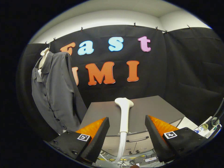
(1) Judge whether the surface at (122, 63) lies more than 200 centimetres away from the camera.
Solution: no
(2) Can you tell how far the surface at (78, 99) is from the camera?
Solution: approx. 39.3 centimetres
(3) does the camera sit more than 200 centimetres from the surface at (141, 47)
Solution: no
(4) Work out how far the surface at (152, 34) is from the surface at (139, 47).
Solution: approx. 39.5 centimetres
